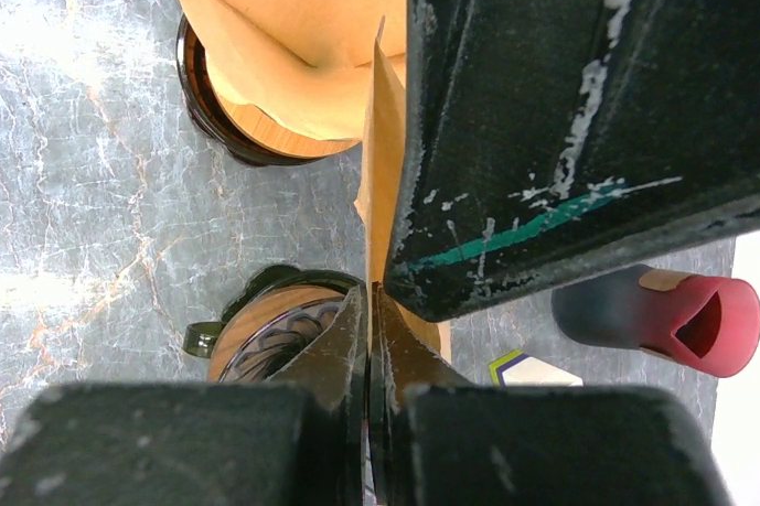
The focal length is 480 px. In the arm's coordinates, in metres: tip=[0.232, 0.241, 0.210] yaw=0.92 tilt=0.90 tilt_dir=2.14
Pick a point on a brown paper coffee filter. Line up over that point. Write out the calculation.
Brown paper coffee filter: pixel (285, 29)
Going straight down, the gripper lands at: (259, 249)
Offset right in the picture ≈ -0.007 m, after correcting for the viewing angle (in raw pixels, the point is right of the landing spot)
Offset up in the picture ≈ 0.109 m
Picture right, in the arm's axes = (cos(yaw), sin(yaw)) = (cos(0.92), sin(0.92)) = (0.606, 0.796)
Picture up, in the arm's axes = (-sin(yaw), cos(yaw)) = (-0.796, 0.606)
Move = offset right × picture right + offset up × picture up = -0.007 × (0.606, 0.796) + 0.109 × (-0.796, 0.606) = (-0.091, 0.060) m
Target = tip + move = (0.232, 0.241) + (-0.091, 0.060) = (0.141, 0.301) m
Distance to move = √((-0.091)² + 0.060²) = 0.109 m
Lined up to begin with (within 0.02 m)? 0.109 ≥ 0.02, so no
